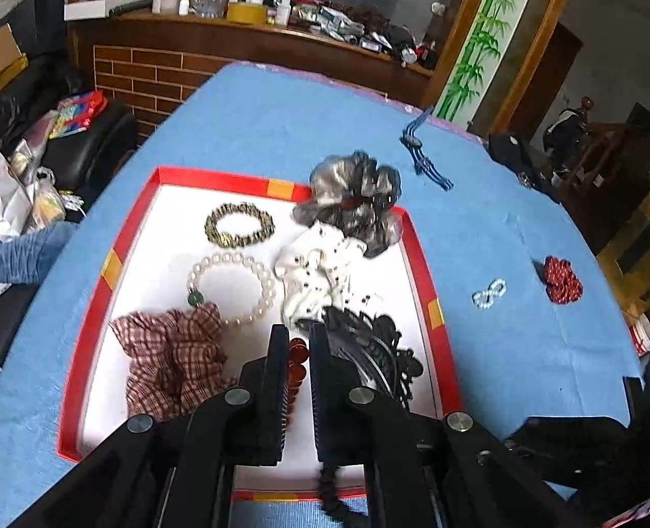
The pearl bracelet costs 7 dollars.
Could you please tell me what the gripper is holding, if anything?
Nothing clearly visible

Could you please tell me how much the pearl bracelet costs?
The pearl bracelet costs 7 dollars.

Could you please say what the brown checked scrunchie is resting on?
The brown checked scrunchie is on the white tray with the red rim.

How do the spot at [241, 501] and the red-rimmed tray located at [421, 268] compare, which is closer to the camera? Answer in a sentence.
It's the spot at [241, 501].

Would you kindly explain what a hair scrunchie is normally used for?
A hair scrunchie is normally used to tie hair back.

